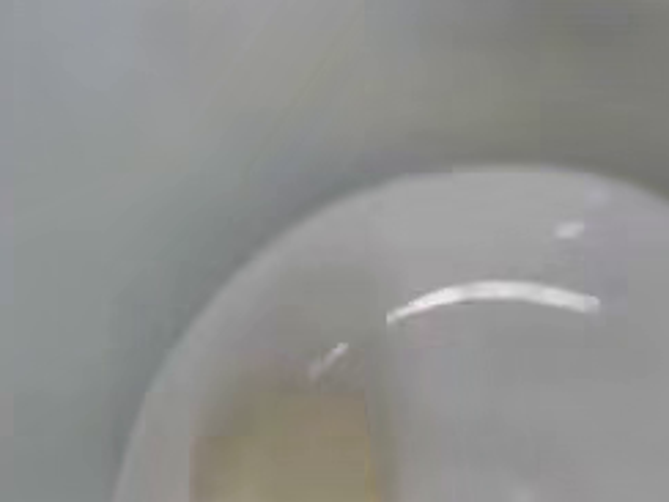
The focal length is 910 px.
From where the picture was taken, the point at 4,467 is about 36.3 cm away.
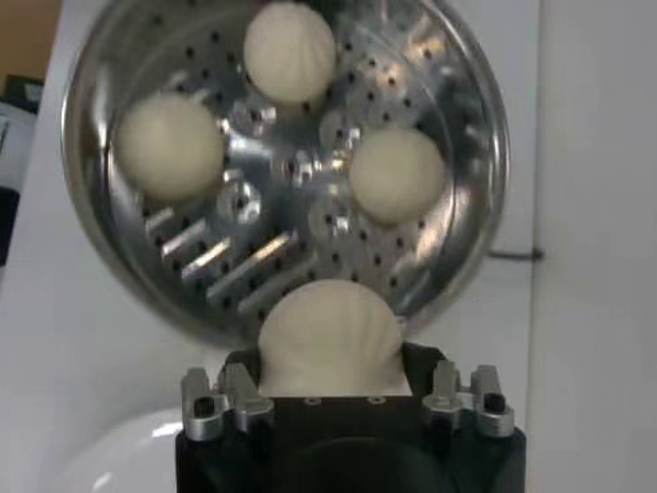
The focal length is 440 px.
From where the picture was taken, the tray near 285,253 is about 34.7 cm away.
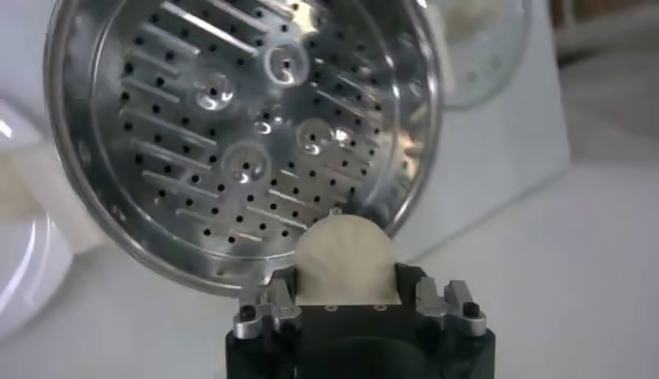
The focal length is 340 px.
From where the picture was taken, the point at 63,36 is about 20.5 cm away.
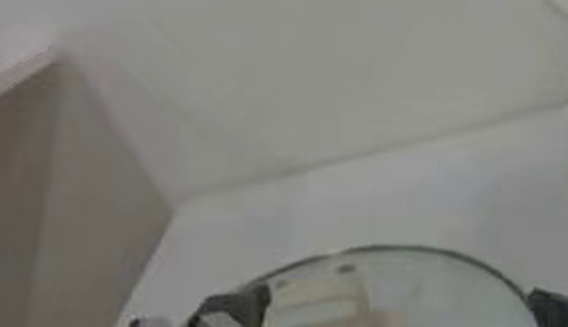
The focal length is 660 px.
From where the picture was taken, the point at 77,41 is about 71.2 cm away.
